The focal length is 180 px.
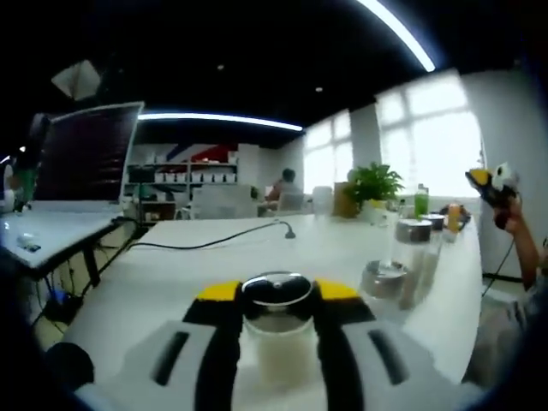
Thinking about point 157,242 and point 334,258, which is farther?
point 157,242

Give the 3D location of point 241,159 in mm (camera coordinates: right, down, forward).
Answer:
(-1187, -1342, 5399)

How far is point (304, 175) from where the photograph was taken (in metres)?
4.737

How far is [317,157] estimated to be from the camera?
13.722ft

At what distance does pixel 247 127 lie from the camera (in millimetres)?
4857

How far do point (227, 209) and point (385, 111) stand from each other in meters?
2.867

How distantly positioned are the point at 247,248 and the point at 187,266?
0.197 m

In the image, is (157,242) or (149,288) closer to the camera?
(149,288)

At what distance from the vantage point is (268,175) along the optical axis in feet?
18.763

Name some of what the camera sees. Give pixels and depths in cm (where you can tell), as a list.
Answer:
- white table (223, 257): 41.2 cm
- seasoning bottle (276, 338)
- potted plant (374, 182): 93.3 cm
- black cable (205, 245)
- green bottle (420, 201): 56.4 cm

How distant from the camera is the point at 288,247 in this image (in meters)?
0.513

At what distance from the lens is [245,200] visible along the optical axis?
1.545 meters

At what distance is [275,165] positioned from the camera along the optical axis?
19.290 feet

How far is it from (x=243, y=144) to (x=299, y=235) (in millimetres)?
5363

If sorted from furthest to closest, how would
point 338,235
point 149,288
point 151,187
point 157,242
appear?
point 151,187, point 338,235, point 157,242, point 149,288

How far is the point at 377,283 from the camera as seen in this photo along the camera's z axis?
12.7 cm

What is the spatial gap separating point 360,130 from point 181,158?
479.4 centimetres

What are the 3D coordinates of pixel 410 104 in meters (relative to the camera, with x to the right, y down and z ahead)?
(2.002, -1.486, 1.853)
